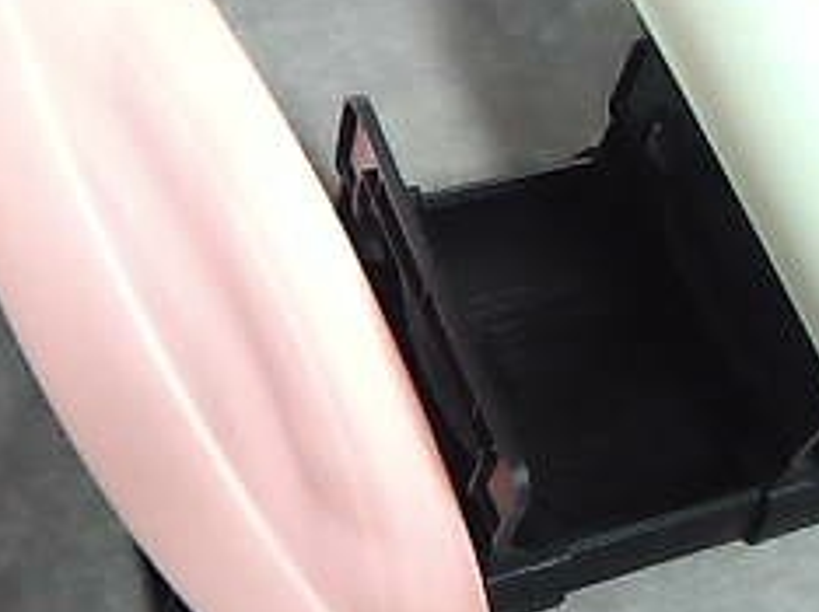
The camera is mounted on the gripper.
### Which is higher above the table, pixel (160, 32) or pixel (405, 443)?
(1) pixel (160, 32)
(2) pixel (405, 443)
1

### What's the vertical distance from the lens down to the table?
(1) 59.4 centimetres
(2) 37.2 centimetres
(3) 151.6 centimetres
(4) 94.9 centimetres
2

